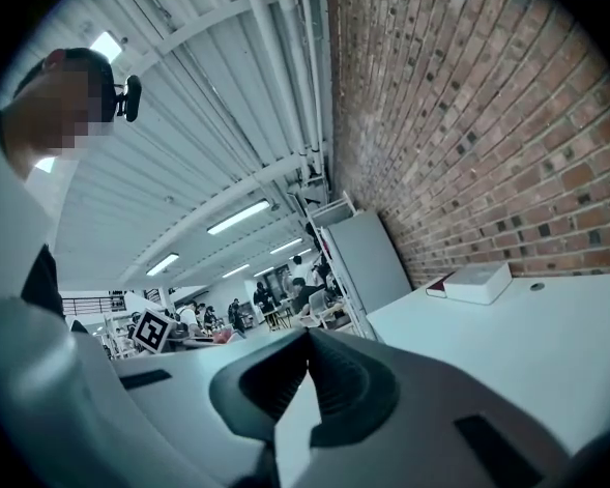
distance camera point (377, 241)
138.2 centimeters
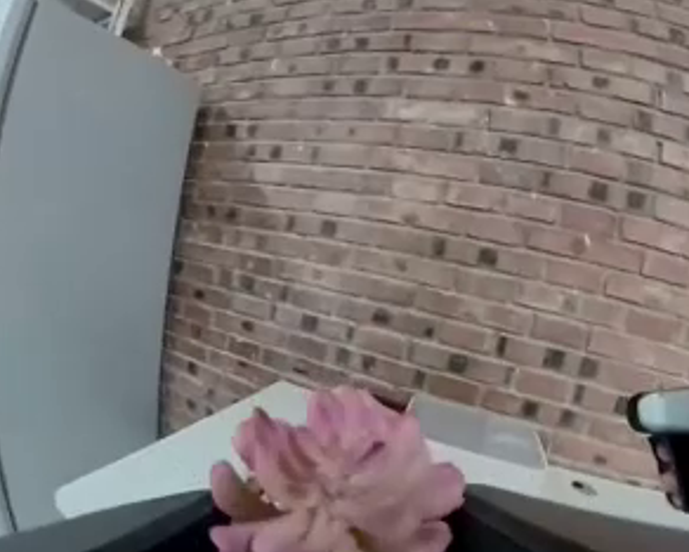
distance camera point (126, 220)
79.1 centimeters
